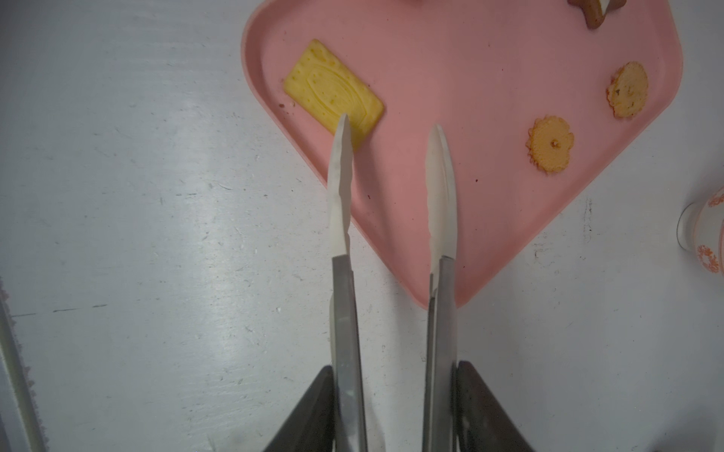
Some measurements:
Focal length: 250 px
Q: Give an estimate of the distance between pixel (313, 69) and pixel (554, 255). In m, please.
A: 0.241m
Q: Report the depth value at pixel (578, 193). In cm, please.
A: 22.1cm
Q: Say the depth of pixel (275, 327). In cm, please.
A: 17.9cm
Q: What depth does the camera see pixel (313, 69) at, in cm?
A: 16.0cm
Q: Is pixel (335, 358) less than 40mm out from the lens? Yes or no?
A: no
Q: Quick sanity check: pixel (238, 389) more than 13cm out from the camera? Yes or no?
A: yes
